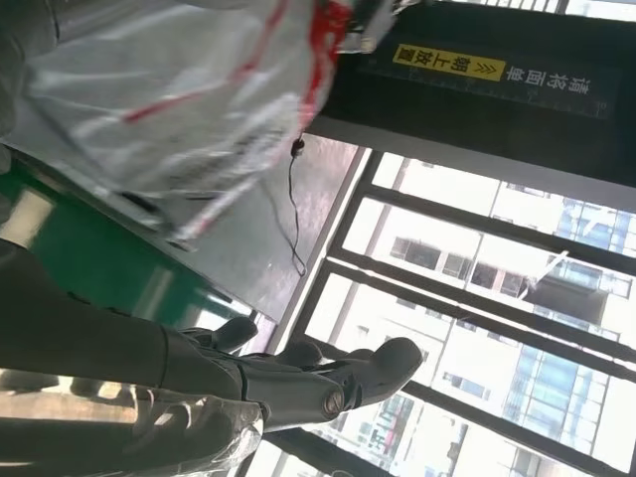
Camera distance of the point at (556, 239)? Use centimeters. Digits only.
289.8

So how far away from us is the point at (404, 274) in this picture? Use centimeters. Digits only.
313.4

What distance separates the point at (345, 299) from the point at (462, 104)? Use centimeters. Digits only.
289.1

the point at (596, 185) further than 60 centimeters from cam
no

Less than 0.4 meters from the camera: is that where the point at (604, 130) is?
yes

